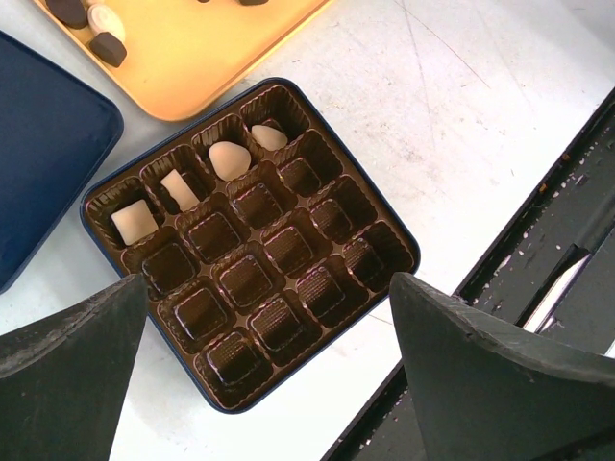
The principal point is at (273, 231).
Question: Tell me where the brown gridded insert is, measured from the fingertips: x, y, z in centimetres, camera axes x forward, y left, z up.
Answer: (15.9, 0.1, -0.7)

